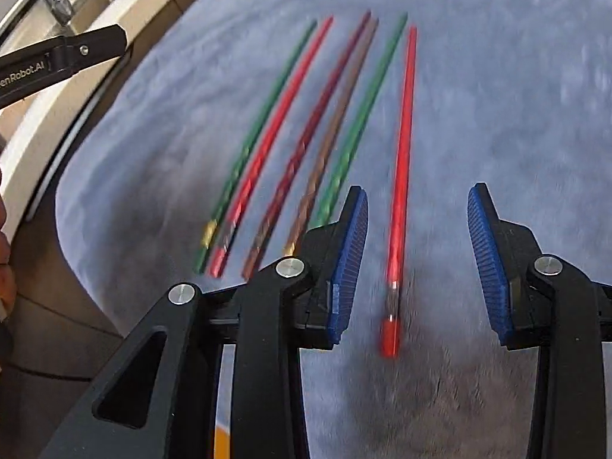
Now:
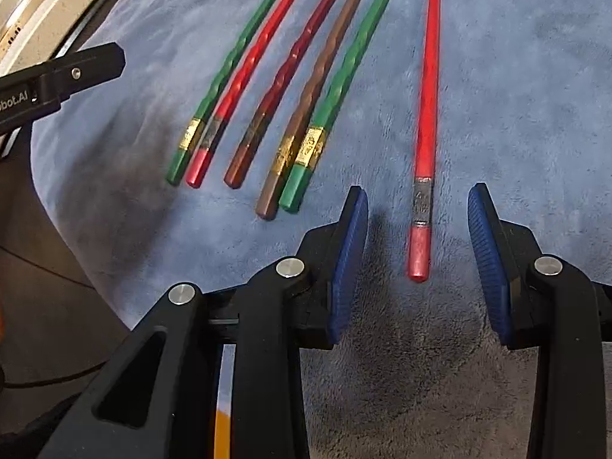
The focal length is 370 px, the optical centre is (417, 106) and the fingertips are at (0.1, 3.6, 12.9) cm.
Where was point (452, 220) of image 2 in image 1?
[416, 314]
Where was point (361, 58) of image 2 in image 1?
[345, 177]
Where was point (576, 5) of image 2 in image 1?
[531, 119]
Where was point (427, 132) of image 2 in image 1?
[397, 242]
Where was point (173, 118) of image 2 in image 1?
[192, 216]
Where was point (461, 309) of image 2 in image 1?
[421, 378]
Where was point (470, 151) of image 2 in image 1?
[430, 261]
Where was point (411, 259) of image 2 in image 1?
[383, 342]
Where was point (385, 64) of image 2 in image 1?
[365, 182]
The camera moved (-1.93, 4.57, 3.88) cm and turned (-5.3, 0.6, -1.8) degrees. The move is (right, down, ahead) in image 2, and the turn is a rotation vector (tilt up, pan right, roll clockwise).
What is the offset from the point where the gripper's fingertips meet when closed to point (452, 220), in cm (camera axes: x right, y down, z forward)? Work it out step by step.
In image 1: (416, 314)
Lens distortion: too large to triangulate
Depth: about 13.6 cm
Right of the camera = (x - centre x) * depth / focal length = (452 - 417) * 13.6 / 370 = 1.3 cm
Down from the camera = (y - centre y) * depth / focal length = (220 - 106) * 13.6 / 370 = 4.2 cm
Offset = (right, down, depth) - fingertips = (1.3, 4.2, 13.6) - (0.1, 3.6, 12.9) = (1.2, 0.6, 0.7) cm
Between the fingers? yes
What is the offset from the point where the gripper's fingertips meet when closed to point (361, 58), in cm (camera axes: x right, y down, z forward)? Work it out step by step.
In image 1: (345, 177)
Lens distortion: small
Without the rotation = (345, 177) rotated by (5.3, -0.6, 1.8) degrees = (340, 140)
Parallax in y = 140 - 58 = 82 px
Pixels from centre = 140 - 106 = 34 px
Depth = (focal length * move down - pixels from centre * move ahead) / parallax = (370 * 4.57 - 34 * 3.88) / 82 = (1690.9 - 131.92) / 82 = 1558.98 / 82 = 19.0 cm
Right of the camera = (x - centre x) * depth / focal length = (361 - 417) * 19.0 / 370 = -2.9 cm
Down from the camera = (y - centre y) * depth / focal length = (58 - 106) * 19.0 / 370 = -2.5 cm
Offset = (right, down, depth) - fingertips = (-2.9, -2.5, 19.0) - (0.1, 3.6, 12.9) = (-3.0, -6.1, 6.1) cm
Between the fingers? no
